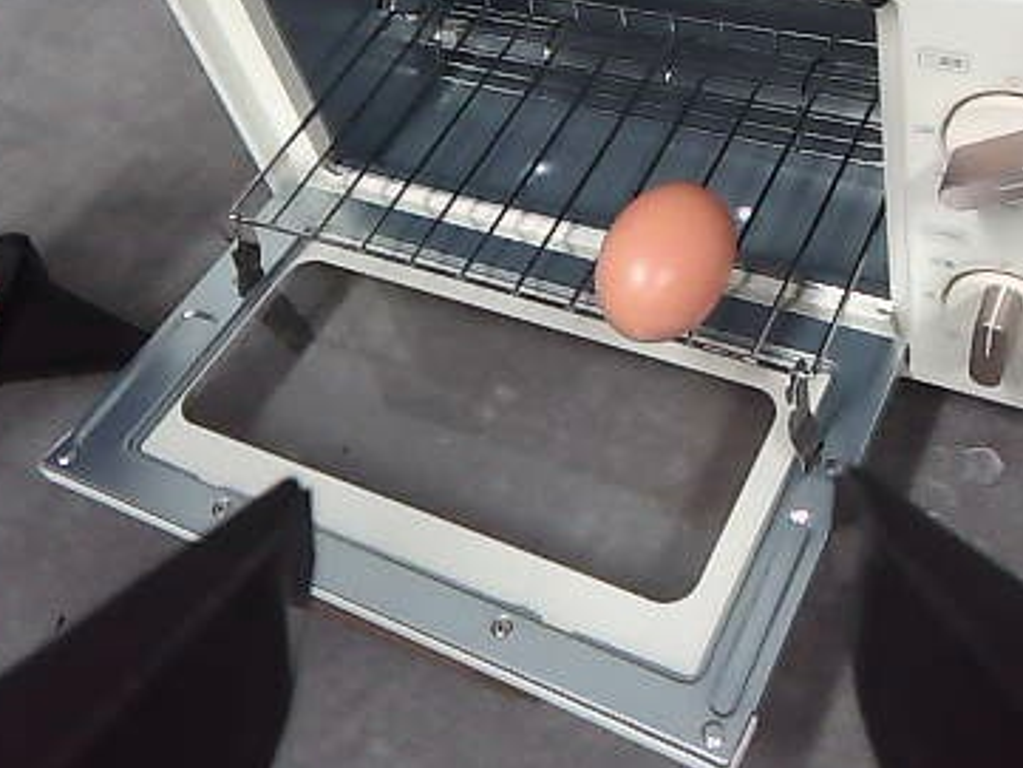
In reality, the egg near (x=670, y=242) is forty-four millimetres wide.
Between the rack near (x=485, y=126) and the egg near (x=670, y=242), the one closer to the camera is the egg.
